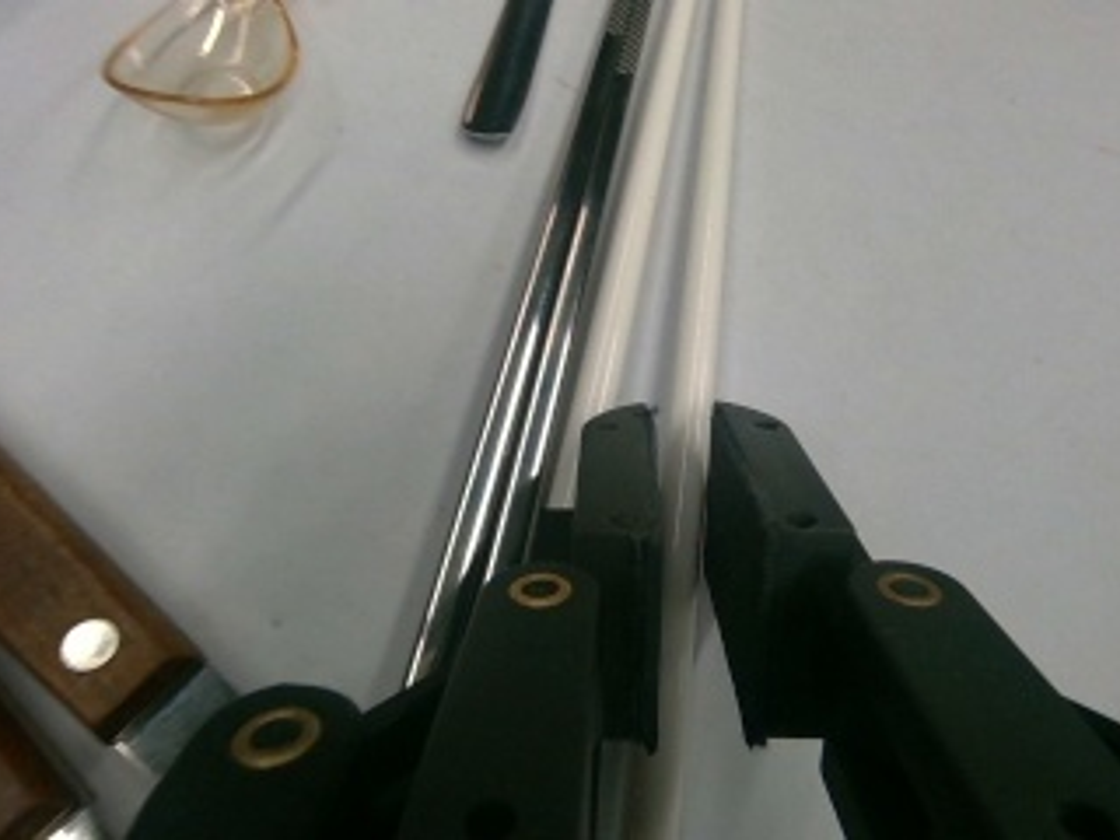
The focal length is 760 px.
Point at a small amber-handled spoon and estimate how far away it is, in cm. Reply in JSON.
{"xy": [204, 61], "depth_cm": 13.1}
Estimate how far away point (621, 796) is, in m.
0.085
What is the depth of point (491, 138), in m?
0.135
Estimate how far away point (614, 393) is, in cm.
10.6
